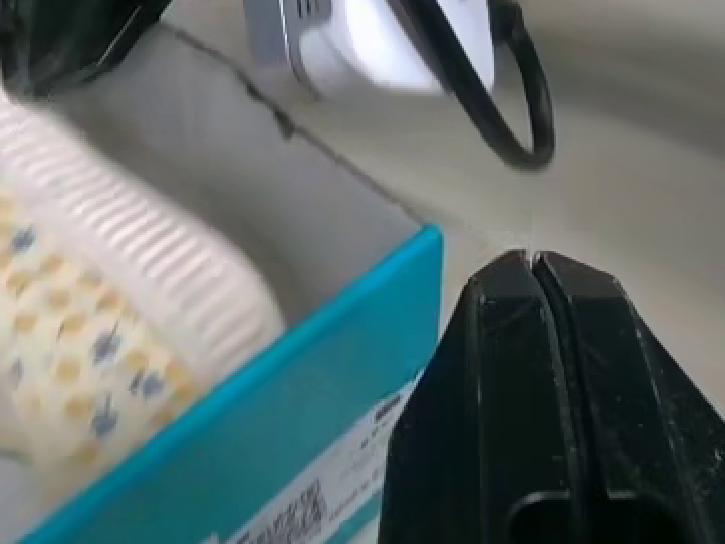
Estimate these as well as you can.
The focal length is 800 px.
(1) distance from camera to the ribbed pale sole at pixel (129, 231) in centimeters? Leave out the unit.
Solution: 18.3
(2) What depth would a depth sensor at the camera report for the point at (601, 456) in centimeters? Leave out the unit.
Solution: 6.1
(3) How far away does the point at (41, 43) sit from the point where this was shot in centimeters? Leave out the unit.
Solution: 18.6
